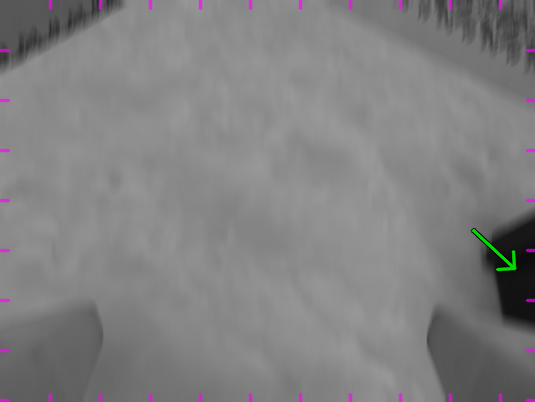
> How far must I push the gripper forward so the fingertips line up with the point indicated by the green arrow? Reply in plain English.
About 11.3 cm.
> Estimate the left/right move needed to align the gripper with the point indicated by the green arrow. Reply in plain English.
17.1 cm to the right to line up with the point indicated by the green arrow.
